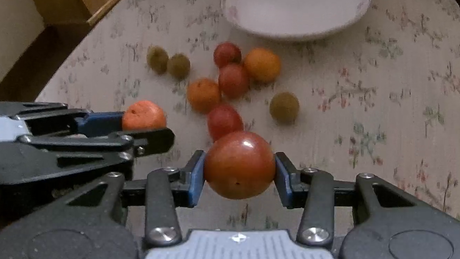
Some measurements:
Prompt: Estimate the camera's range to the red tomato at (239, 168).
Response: around 0.119 metres

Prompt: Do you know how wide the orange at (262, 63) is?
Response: around 0.035 metres

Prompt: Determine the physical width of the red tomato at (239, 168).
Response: around 0.035 metres

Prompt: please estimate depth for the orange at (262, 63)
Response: around 0.233 metres

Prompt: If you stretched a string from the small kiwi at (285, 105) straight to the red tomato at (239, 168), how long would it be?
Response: around 0.096 metres

